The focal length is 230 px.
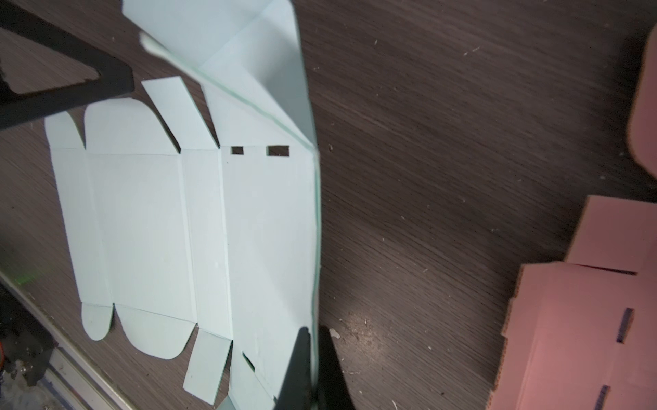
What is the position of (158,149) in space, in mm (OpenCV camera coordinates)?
(-129, -45, 191)

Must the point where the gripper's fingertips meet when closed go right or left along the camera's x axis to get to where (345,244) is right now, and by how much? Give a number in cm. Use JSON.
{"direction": "right", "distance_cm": 2.4}

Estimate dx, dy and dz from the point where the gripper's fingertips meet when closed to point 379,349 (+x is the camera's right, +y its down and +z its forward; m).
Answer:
(0.049, 0.047, 0.073)

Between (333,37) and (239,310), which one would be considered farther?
(239,310)

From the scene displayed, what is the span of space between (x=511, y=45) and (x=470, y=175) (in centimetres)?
7.4

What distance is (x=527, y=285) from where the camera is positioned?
0.115 m

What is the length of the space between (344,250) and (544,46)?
0.164 meters

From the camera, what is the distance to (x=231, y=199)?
169mm

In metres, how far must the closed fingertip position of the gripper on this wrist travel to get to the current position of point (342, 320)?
0.087

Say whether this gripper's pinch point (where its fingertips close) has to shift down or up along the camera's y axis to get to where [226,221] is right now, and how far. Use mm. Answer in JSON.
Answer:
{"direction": "up", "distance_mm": 40}

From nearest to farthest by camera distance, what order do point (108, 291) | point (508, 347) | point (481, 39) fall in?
point (508, 347) < point (481, 39) < point (108, 291)

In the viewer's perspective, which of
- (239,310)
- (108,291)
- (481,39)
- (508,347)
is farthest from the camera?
(108,291)

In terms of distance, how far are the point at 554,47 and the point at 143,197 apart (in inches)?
12.02

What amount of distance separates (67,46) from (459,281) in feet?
0.851

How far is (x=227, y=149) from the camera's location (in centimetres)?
16.5

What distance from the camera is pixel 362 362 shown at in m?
0.171

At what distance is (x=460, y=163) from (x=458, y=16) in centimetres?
8.4

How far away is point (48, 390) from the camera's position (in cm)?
25.9

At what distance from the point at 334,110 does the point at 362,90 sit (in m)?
0.022

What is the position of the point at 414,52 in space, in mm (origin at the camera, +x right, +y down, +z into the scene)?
(65, -94, 148)

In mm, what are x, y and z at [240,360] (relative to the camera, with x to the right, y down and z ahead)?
(-59, 117, 187)

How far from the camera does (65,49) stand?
12.0cm

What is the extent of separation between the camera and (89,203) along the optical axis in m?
0.223

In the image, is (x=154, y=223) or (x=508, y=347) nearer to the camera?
(x=508, y=347)

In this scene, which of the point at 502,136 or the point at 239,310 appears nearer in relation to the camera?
the point at 502,136

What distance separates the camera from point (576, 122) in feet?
0.428

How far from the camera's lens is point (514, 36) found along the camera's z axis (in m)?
0.135
